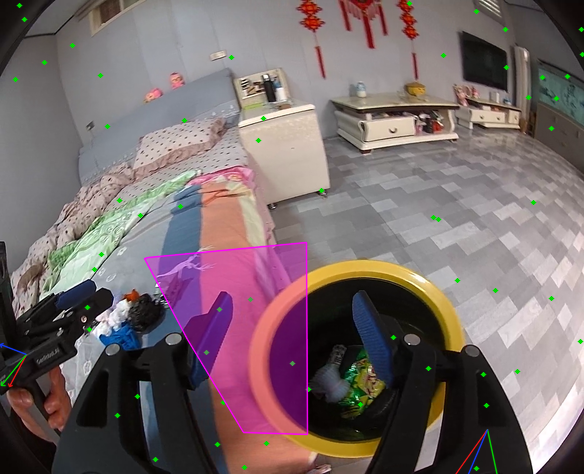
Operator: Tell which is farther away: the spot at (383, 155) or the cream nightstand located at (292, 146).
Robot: spot at (383, 155)
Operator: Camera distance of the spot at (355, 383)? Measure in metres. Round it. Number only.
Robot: 0.4
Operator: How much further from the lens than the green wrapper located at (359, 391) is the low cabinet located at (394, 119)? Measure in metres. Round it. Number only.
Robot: 1.3
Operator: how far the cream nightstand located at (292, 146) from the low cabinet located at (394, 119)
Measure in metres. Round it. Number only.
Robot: 1.1
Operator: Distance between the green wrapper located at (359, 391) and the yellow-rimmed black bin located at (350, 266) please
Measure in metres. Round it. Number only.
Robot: 0.3
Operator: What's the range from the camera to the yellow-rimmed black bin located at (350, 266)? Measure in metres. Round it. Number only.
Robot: 0.3
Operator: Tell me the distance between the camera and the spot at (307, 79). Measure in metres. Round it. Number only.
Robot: 1.9
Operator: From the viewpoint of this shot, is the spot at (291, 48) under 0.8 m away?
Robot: no
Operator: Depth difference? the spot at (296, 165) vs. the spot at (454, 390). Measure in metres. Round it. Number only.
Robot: 1.2
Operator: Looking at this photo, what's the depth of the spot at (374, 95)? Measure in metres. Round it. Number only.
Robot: 2.0
